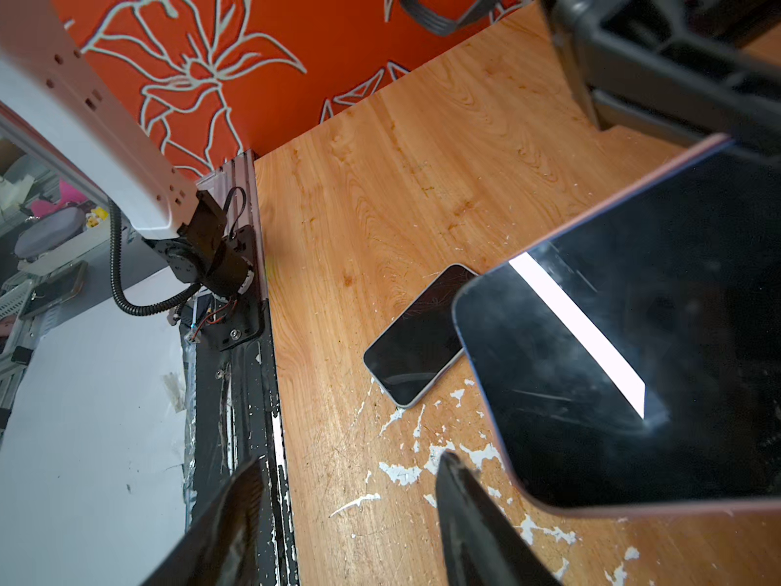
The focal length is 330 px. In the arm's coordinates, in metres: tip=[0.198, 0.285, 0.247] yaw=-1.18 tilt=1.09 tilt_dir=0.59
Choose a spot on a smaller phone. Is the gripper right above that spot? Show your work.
Smaller phone: at (416, 348)
Going straight down, the gripper lands at: (446, 499)
Offset right in the picture ≈ -0.008 m
Offset up in the picture ≈ 0.123 m
Picture right, in the arm's axes = (cos(yaw), sin(yaw)) = (cos(-1.18), sin(-1.18)) = (0.381, -0.925)
Picture up, in the arm's axes = (-sin(yaw), cos(yaw)) = (0.925, 0.381)
Move = offset right × picture right + offset up × picture up = -0.008 × (0.381, -0.925) + 0.123 × (0.925, 0.381) = (0.111, 0.054) m
New position = tip + move = (0.198, 0.285) + (0.111, 0.054) = (0.309, 0.339) m
Length of the move = √(0.111² + 0.054²) = 0.123 m
Lined up (within 0.02 m)? 0.123 ≥ 0.02, so no
